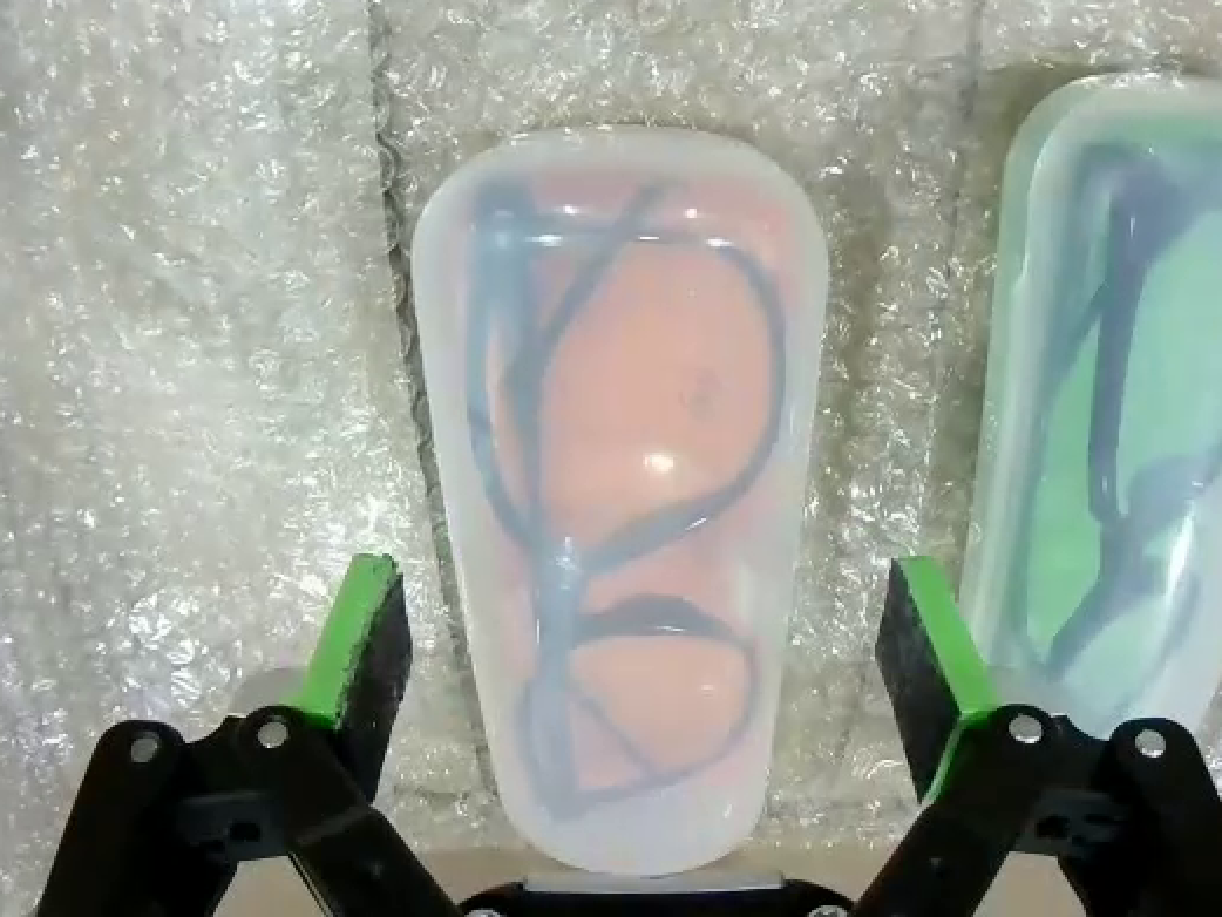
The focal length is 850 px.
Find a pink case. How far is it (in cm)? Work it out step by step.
Location: (620, 498)
Endpoints: (446, 500), (803, 500)
Apparent size = 803 - 446 = 357 px
Physical size ≈ 6.7 cm
Depth = focal length * physical size / apparent size = 850 * 6.7 / 357 = 16.0 cm
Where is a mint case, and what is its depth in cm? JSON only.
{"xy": [1143, 428], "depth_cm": 12.3}
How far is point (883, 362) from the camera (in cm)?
14.4
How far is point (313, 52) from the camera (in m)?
0.125
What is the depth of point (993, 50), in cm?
12.1
